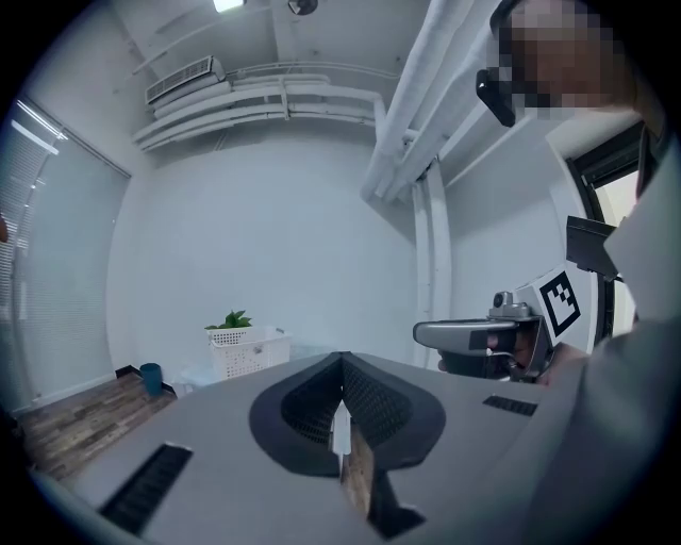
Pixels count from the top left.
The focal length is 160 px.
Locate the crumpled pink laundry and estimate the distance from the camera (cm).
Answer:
no crumpled pink laundry visible
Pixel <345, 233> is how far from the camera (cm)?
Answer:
126.0 centimetres
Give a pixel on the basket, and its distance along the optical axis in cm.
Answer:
<248, 352>, 54.1 centimetres
